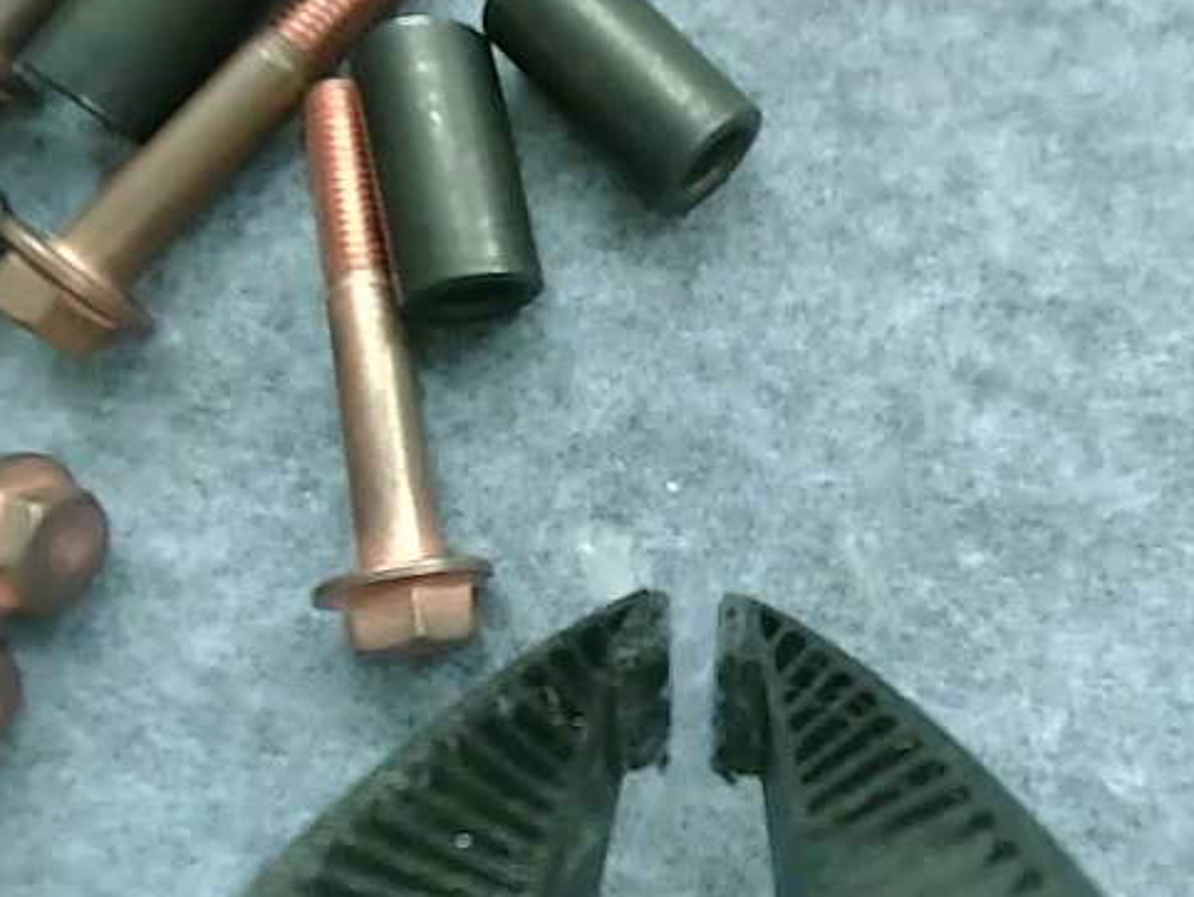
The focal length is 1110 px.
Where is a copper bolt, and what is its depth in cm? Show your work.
Location: (18, 531)
Endpoints: (8, 457), (30, 612)
Span in pixels = √((30 − 8)² + (612 − 457)²) = 157 px
Real span ≈ 1.8 cm
Depth = focal length × real span ÷ span in pixels = 1110 × 1.8 ÷ 157 = 12.7 cm
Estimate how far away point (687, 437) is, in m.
0.142
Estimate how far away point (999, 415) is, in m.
0.141
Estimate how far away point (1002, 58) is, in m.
0.148
